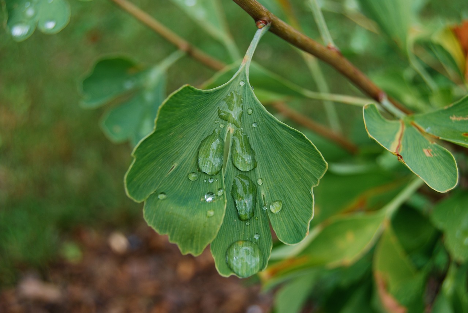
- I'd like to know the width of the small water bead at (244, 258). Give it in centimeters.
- 1.0 cm
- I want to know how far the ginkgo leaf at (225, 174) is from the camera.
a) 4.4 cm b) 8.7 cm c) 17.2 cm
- c)
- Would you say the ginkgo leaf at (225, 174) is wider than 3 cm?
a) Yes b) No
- a)
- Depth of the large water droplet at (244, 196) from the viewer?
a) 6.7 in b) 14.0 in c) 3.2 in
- a)
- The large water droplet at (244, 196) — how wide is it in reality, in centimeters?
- 0.7 cm
